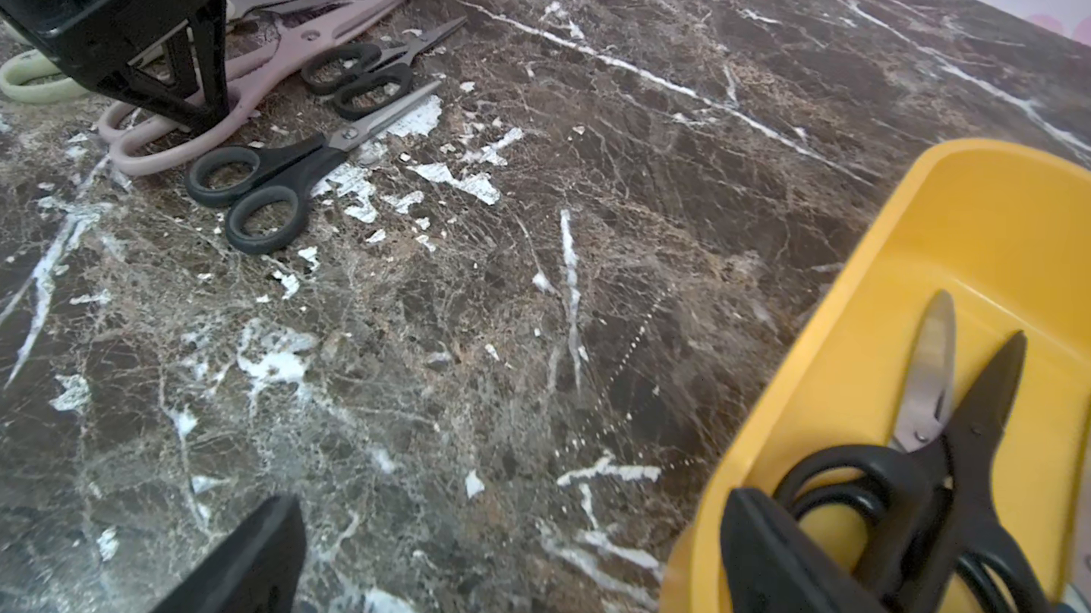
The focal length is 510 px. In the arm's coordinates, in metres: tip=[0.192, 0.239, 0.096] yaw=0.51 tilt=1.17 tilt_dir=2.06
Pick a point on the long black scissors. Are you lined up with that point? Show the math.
Long black scissors: at (376, 67)
Where the gripper would land if lowered vertically: (489, 596)
Error right in the image ~ -0.075 m
Error up in the image ~ 0.243 m
Image right, in the arm's axes = (cos(yaw), sin(yaw)) = (cos(0.51), sin(0.51)) = (0.873, 0.488)
Image up, in the arm's axes = (-sin(yaw), cos(yaw)) = (-0.488, 0.873)
Move = error right * image right + error up * image up = -0.075 * (0.873, 0.488) + 0.243 * (-0.488, 0.873) = (-0.184, 0.176) m
Target = tip + move = (0.192, 0.239) + (-0.184, 0.176) = (0.008, 0.415) m
Length of the move = sqrt((-0.184)**2 + 0.176**2) = 0.255 m
Lined up (within 0.02 m)? 0.255 >= 0.02, so no
